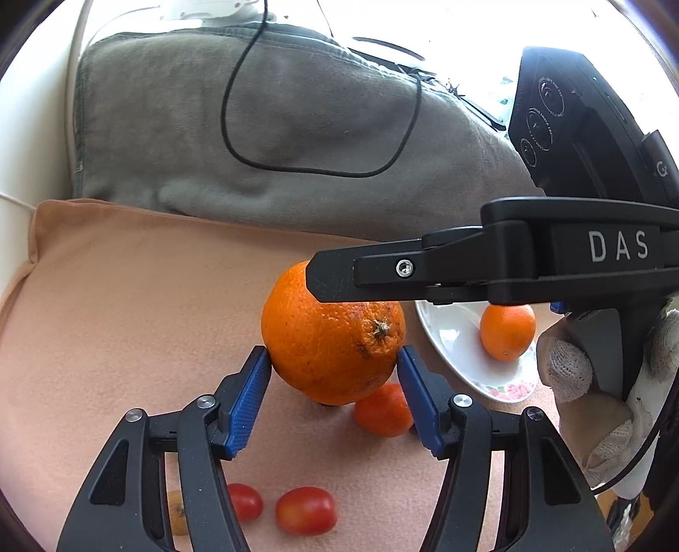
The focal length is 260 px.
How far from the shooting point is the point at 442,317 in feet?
0.820

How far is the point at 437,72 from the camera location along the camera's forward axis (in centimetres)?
36.9

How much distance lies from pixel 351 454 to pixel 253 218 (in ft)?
0.691

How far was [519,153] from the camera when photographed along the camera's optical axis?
11.9cm

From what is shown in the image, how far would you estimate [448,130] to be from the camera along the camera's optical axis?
20.5 centimetres

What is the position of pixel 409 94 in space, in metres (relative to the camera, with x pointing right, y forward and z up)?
(0.067, 0.182, 0.167)

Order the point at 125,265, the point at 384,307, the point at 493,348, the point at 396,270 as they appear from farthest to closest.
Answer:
the point at 493,348 → the point at 125,265 → the point at 384,307 → the point at 396,270

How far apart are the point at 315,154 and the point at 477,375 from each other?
0.815ft

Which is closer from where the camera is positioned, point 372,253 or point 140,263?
point 372,253

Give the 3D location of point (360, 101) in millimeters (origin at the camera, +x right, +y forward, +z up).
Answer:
(21, 177, 149)

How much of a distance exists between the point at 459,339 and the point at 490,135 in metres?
0.223

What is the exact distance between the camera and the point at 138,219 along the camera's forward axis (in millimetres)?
197

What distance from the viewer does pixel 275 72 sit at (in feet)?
0.474

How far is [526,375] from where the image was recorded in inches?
8.07

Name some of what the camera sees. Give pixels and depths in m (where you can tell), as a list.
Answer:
- large orange (332, 336): 0.100 m
- grey cushion (275, 128): 0.180 m
- looped black cable (224, 126)
- peach cloth (127, 297): 0.157 m

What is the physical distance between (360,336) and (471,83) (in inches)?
23.07

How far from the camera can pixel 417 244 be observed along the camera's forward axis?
7.1 cm

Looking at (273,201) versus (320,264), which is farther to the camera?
(273,201)
